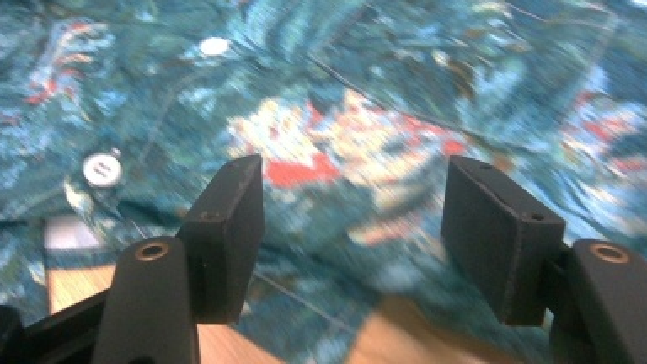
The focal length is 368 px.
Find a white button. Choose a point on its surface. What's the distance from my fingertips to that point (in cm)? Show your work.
Where the fingertips would meet: pixel (352, 183), depth ≈ 11.2 cm
White button: pixel (101, 169), depth ≈ 15.6 cm
Forward = object depth - fingertip depth = 15.6 - 11.2 = 4.4 cm
Right of the fingertips ≈ -10.4 cm
Down from the fingertips ≈ -0.3 cm
Straight-line distance = √(forward² + right² + down²) = √(4.4² + (-10.4)² + (-0.3)²) = 11.3 cm
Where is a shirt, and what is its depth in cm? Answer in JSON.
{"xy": [437, 61], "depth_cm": 16.0}
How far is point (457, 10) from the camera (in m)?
0.17
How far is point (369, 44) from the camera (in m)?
0.17
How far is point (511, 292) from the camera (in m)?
0.07
